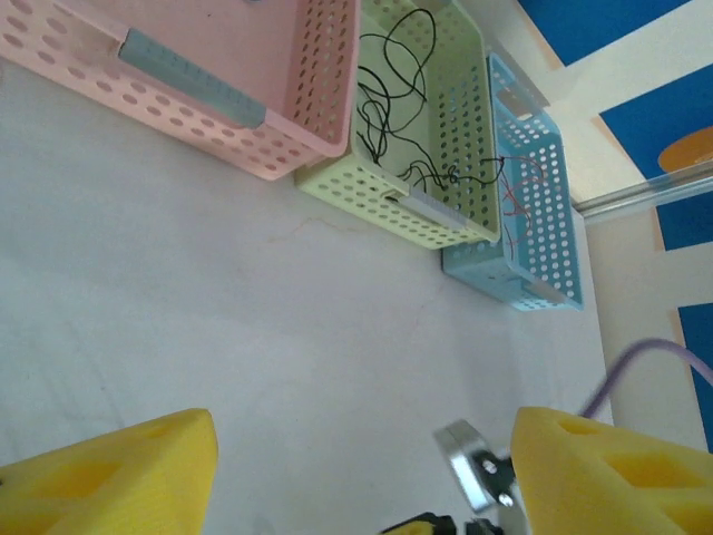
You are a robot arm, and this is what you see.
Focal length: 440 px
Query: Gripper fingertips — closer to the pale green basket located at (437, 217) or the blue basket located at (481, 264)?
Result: pale green basket
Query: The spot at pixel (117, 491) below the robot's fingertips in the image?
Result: yes
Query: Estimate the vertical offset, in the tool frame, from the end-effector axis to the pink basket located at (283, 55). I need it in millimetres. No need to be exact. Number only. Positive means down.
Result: -74
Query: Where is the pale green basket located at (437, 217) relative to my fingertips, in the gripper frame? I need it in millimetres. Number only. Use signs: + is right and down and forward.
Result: 67, 56, 298
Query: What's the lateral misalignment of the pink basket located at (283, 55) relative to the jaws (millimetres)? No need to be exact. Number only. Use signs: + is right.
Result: -71
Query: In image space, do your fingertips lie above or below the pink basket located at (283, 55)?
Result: below
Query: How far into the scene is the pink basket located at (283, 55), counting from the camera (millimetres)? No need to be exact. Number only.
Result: 393
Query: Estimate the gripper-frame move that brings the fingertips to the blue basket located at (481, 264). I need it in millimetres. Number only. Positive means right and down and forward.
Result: 128, 127, 351
